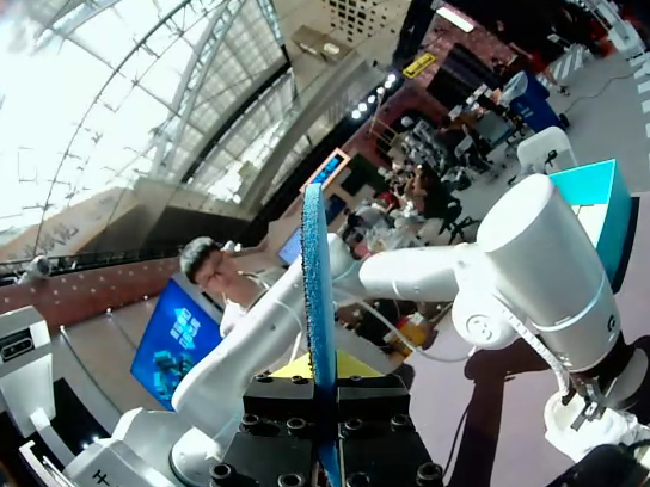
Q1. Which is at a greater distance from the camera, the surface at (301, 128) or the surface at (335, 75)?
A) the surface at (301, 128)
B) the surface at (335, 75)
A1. A

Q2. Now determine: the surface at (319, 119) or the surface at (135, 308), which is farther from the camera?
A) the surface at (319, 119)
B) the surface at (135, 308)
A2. A

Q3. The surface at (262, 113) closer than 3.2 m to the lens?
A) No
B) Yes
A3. A

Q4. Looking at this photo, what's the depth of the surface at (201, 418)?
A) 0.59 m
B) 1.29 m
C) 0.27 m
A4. C

